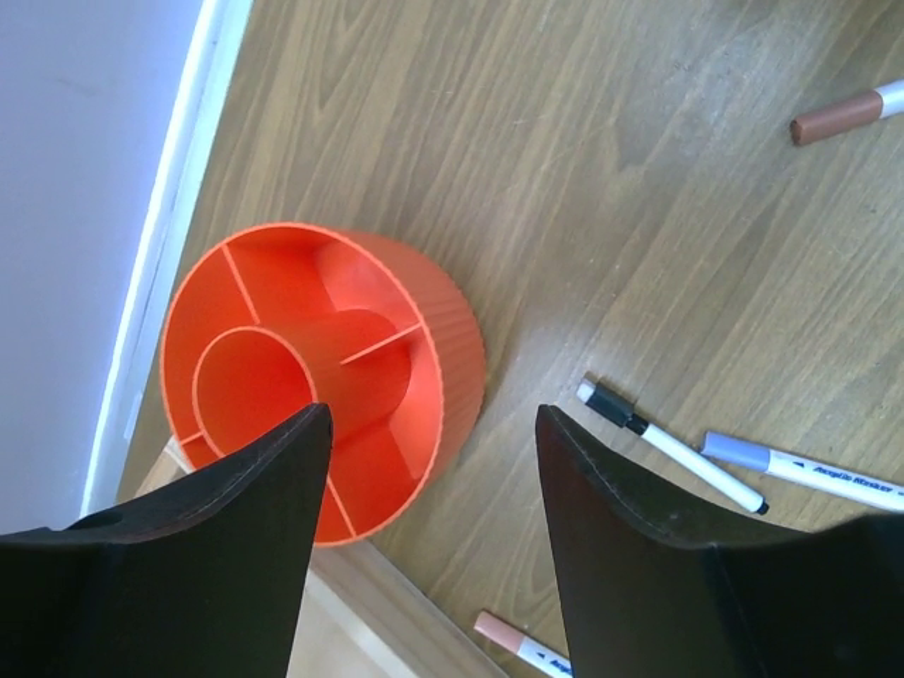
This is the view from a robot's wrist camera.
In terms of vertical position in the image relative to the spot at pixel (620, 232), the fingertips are further down.
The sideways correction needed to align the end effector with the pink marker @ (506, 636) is 3.8 cm right.
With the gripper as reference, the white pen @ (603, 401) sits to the right.
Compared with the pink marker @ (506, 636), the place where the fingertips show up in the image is higher.
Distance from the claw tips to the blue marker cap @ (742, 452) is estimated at 19.6 cm.
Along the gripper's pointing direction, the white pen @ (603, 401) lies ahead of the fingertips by 8.0 cm.
